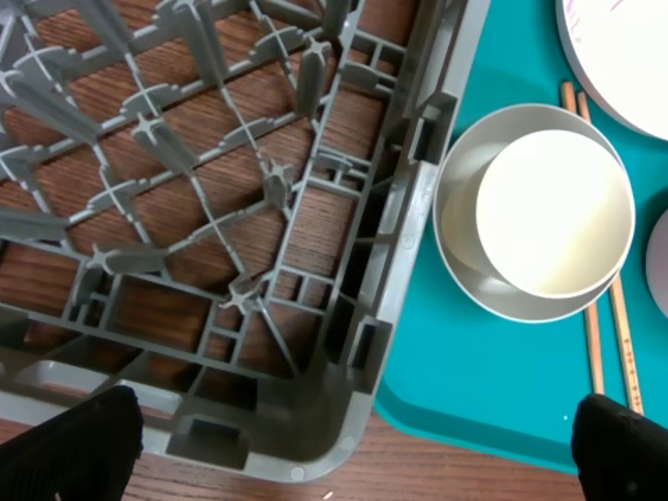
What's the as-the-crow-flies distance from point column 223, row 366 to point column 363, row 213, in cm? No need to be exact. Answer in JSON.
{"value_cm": 12}
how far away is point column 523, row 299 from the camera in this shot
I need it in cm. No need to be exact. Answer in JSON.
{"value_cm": 24}
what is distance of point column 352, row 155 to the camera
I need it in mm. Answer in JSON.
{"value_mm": 256}
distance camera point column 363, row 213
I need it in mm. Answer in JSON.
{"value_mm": 267}
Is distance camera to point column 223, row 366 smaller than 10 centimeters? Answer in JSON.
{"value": false}
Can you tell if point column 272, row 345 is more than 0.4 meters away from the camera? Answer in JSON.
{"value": false}
